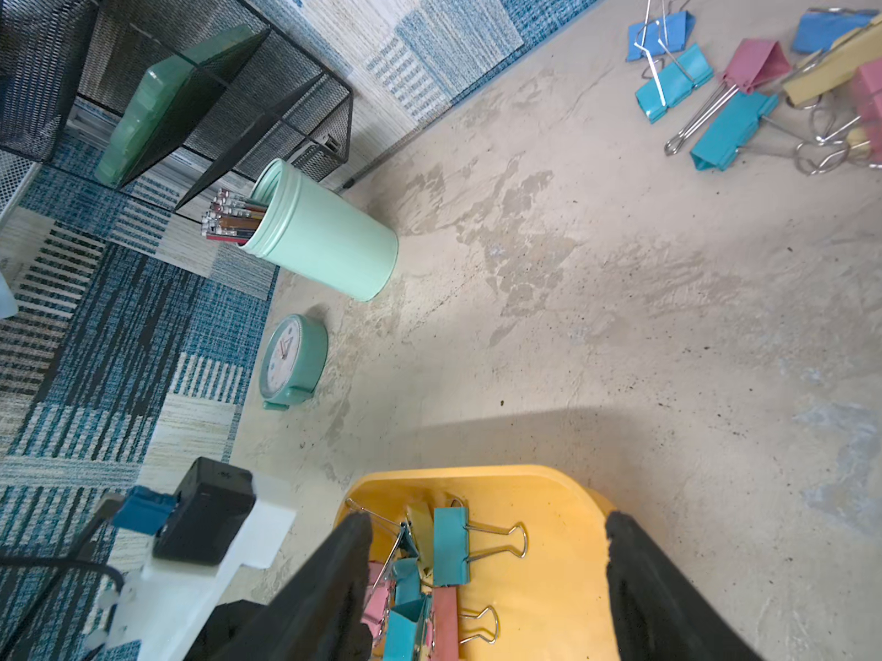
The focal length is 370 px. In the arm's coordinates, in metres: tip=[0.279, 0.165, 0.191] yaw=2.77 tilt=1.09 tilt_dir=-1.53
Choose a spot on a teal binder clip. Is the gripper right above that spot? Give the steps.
Teal binder clip: at (455, 556)
Spot straight below the gripper: (671, 538)
Offset right in the image ≈ -0.158 m
Offset up in the image ≈ -0.013 m
Image right, in the arm's axes = (cos(yaw), sin(yaw)) = (cos(2.77), sin(2.77)) = (-0.932, 0.363)
Image up, in the arm's axes = (-sin(yaw), cos(yaw)) = (-0.363, -0.932)
Move = offset right × image right + offset up × image up = -0.158 × (-0.932, 0.363) + (-0.013) × (-0.363, -0.932) = (0.152, -0.045) m
New position = tip + move = (0.279, 0.165) + (0.152, -0.045) = (0.431, 0.120) m
Length of the move = √(0.152² + (-0.045)²) = 0.159 m
Lined up (within 0.02 m)? 0.159 ≥ 0.02, so no
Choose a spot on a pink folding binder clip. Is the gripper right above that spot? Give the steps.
Pink folding binder clip: at (759, 63)
Spot straight below the gripper: (671, 538)
Offset right in the image ≈ 0.119 m
Offset up in the image ≈ 0.254 m
Image right, in the arm's axes = (cos(yaw), sin(yaw)) = (cos(2.77), sin(2.77)) = (-0.932, 0.363)
Image up, in the arm's axes = (-sin(yaw), cos(yaw)) = (-0.363, -0.932)
Move = offset right × image right + offset up × image up = 0.119 × (-0.932, 0.363) + 0.254 × (-0.363, -0.932) = (-0.203, -0.194) m
New position = tip + move = (0.279, 0.165) + (-0.203, -0.194) = (0.076, -0.029) m
Length of the move = √((-0.203)² + (-0.194)²) = 0.281 m
Lined up (within 0.02 m)? 0.281 ≥ 0.02, so no
